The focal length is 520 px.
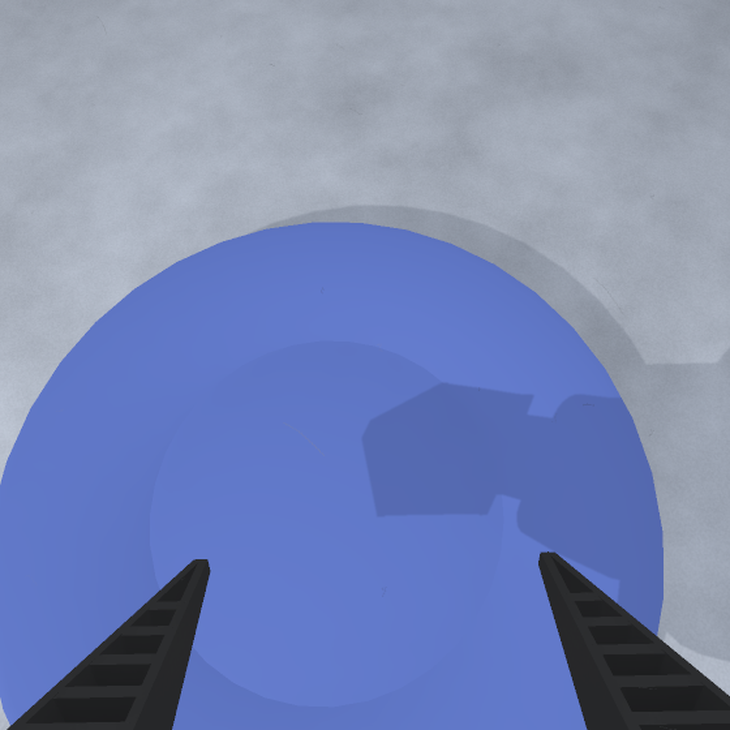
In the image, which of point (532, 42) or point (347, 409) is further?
point (532, 42)

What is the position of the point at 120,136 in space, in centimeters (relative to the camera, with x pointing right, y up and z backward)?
(-11.1, 10.4, -23.8)

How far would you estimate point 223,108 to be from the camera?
24.3cm

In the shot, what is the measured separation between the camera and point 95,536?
164 mm

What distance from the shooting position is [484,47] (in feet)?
0.834

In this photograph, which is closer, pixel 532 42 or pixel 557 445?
pixel 557 445

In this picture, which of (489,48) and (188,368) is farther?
(489,48)

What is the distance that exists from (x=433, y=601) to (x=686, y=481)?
95mm

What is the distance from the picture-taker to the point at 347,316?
7.61 inches

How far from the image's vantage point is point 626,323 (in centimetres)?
19.8

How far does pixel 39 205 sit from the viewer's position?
22.5cm

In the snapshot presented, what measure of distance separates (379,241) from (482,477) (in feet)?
0.304

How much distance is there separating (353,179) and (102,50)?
0.494 feet

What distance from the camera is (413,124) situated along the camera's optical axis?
0.237 meters

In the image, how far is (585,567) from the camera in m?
0.155

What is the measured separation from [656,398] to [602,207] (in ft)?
0.274

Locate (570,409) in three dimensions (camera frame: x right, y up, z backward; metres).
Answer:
(0.068, -0.015, -0.172)
